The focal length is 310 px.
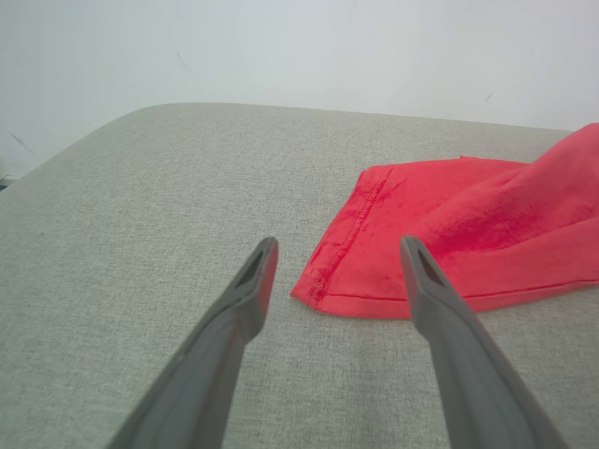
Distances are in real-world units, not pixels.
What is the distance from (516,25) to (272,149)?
500 millimetres

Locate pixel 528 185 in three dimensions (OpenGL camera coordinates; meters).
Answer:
(0.167, 0.029, -0.201)

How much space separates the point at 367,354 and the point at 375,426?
0.034 m

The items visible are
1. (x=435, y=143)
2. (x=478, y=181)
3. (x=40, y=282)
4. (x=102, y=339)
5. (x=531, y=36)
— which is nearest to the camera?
(x=102, y=339)

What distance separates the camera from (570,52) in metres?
0.473

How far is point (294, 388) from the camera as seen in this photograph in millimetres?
148

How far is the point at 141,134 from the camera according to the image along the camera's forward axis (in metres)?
0.362

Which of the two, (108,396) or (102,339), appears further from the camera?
(102,339)

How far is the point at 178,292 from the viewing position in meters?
0.191

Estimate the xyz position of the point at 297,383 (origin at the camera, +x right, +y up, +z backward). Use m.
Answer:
(-0.001, -0.081, -0.150)

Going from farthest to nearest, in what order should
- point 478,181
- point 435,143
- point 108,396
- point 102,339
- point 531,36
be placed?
point 531,36, point 435,143, point 478,181, point 102,339, point 108,396

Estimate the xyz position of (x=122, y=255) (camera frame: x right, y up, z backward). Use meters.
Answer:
(-0.119, -0.022, -0.215)

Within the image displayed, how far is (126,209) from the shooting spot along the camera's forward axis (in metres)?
0.251

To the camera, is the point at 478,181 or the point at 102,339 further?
the point at 478,181

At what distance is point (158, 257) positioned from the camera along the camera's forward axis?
0.211m

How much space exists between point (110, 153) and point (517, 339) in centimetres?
39.0

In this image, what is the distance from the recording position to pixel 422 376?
146 mm

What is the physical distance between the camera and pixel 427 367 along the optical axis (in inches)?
5.88

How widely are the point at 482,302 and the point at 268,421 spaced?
0.443 feet

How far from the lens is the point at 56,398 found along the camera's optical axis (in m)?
0.154

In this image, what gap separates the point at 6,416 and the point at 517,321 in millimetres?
277

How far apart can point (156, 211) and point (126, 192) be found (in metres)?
0.044

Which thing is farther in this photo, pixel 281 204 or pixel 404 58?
pixel 404 58
